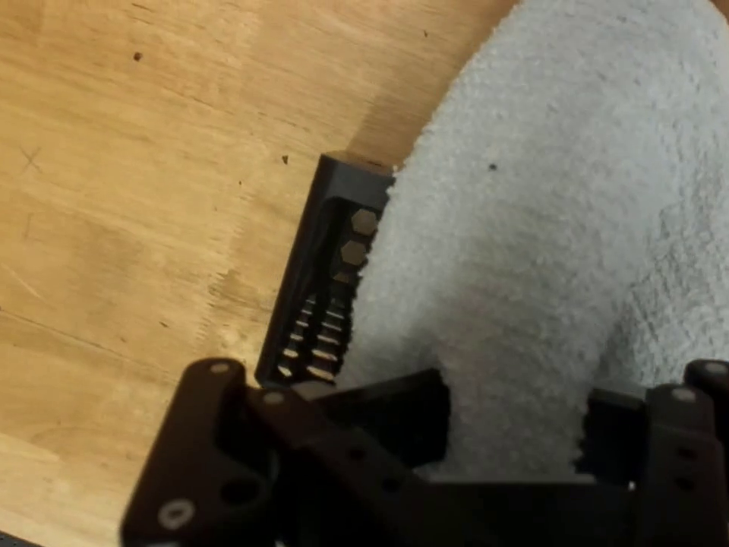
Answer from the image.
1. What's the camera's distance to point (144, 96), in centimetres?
29 centimetres
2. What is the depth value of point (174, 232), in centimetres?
31 centimetres
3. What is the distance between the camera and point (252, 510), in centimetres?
9 centimetres
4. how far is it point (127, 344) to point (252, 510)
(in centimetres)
27 centimetres
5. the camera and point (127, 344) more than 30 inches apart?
Nope
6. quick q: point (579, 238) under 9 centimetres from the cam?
Nope
